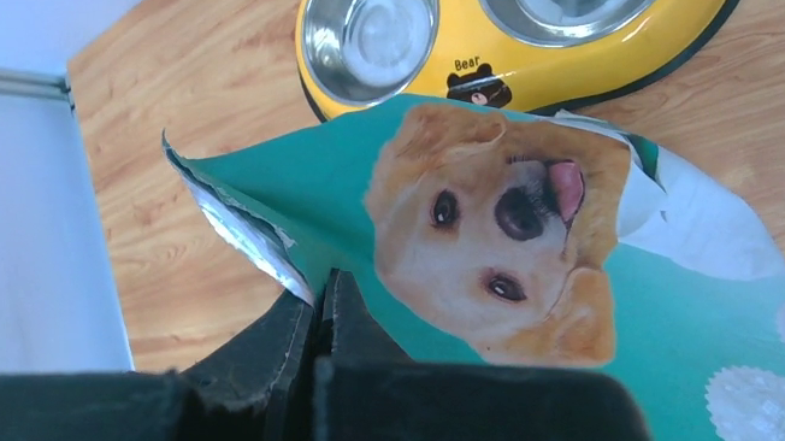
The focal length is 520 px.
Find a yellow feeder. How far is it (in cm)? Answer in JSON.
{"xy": [536, 23], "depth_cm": 39.4}
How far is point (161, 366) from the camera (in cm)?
72.3
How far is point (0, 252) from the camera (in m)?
0.724
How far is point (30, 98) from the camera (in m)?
0.811
